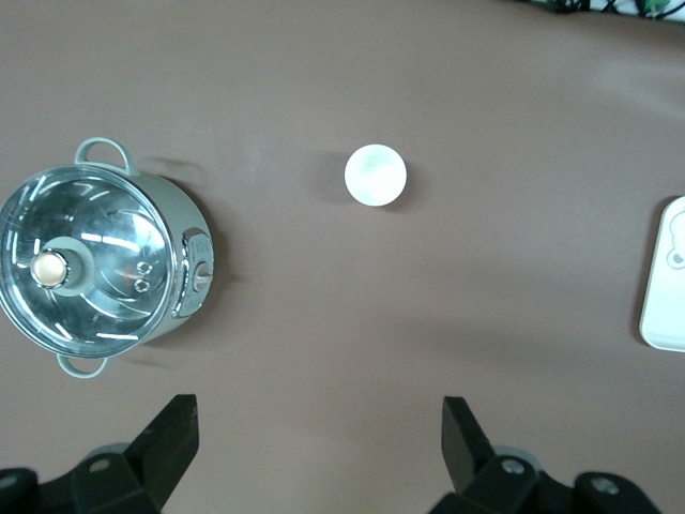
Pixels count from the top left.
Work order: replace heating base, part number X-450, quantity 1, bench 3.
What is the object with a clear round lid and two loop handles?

It is a small cooking pot that looks like an electric cooker.

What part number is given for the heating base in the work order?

The part number for the heating base is X-450.

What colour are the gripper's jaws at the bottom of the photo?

Black.

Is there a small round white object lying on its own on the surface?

Yes, there is.

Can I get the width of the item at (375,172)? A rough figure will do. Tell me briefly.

78 mm, roughly.

